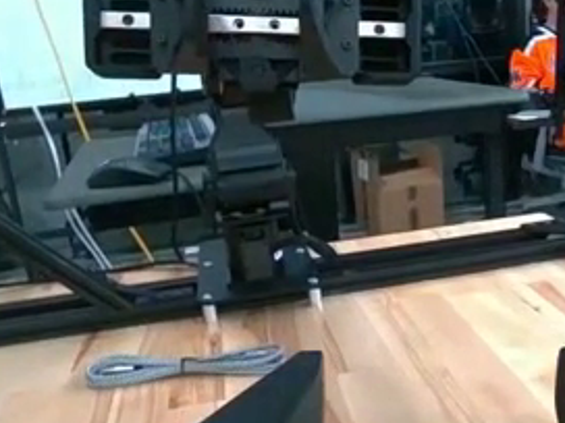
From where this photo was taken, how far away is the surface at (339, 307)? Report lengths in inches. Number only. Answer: 27.2
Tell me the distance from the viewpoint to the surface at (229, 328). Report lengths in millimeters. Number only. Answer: 674
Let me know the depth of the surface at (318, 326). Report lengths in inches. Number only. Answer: 25.7
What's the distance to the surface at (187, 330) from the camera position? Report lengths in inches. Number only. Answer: 26.8
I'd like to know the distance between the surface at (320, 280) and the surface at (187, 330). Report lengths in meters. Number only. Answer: 0.152
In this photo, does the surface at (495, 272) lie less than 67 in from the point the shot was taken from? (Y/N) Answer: Y
